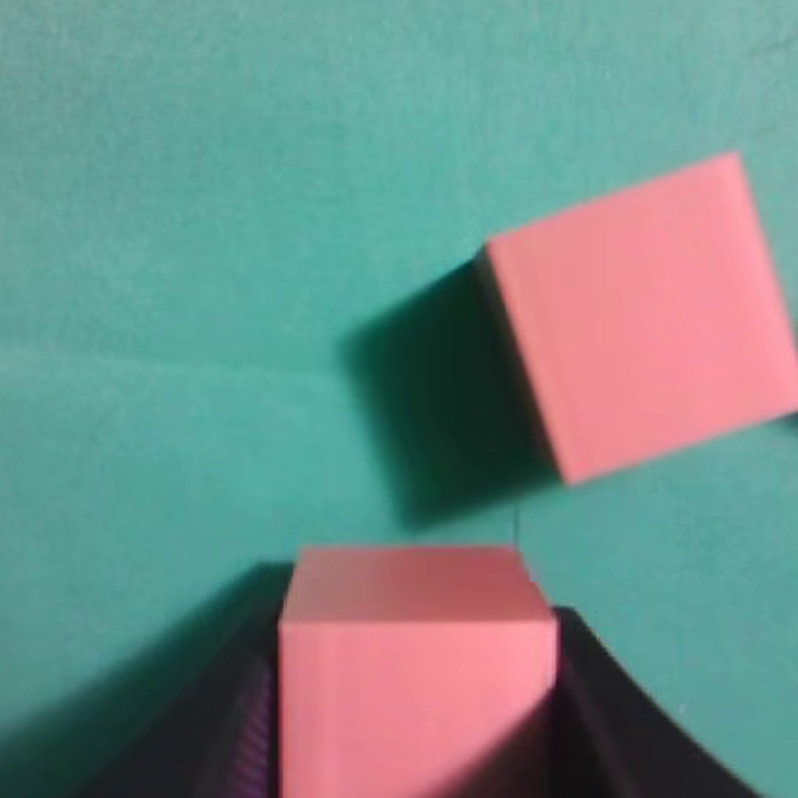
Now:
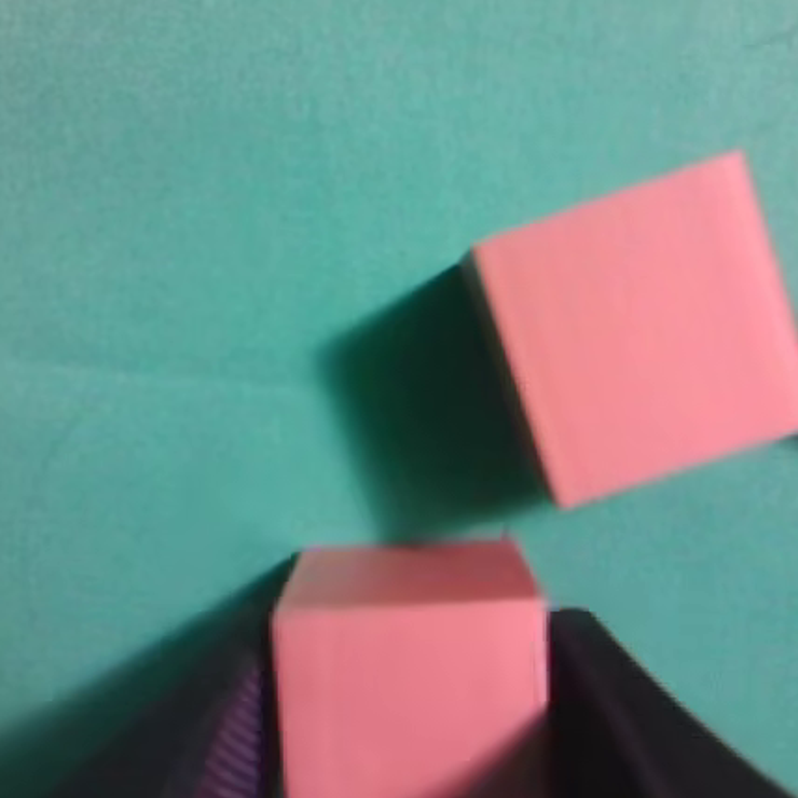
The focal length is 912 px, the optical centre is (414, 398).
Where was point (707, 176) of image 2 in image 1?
[704, 175]
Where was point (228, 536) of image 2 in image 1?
[257, 515]
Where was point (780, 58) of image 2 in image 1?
[778, 64]
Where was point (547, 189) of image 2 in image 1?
[557, 188]
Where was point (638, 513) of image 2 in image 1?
[644, 495]
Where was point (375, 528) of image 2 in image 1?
[392, 510]
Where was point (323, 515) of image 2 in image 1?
[346, 496]
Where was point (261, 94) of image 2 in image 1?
[290, 100]
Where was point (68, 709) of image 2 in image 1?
[107, 677]
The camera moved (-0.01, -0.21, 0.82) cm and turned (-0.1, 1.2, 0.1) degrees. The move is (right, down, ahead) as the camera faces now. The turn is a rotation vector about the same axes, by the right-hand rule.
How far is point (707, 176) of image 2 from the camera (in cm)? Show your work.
Same point in image 1: (704, 175)
Lens distortion: small
Corrected for the turn = (704, 175) rotated by (0.1, -1.2, -0.1) degrees = (683, 174)
Shift in x = 683 - 707 = -24 px
Pixels from centre = 683 - 414 = 269 px
Depth = (focal length * move right - pixels from centre * move ahead) / shift = (912 * (-0.01) - 269 * 0.82) / (-24) = (-9.12 - 220.58) / (-24) = -229.7 / (-24) = 9.6 cm
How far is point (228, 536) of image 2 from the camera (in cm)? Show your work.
Same point in image 1: (257, 515)
Lens distortion: small
Corrected for the turn = (257, 515) rotated by (0.1, -1.2, -0.1) degrees = (238, 514)
Shift in y = 514 - 536 = -22 px
Pixels from centre = 514 - 398 = 116 px
Depth = (focal length * move down - pixels from centre * move ahead) / shift = (912 * (-0.21) - 116 * 0.82) / (-22) = (-191.52 - 95.12) / (-22) = -286.64 / (-22) = 13.0 cm
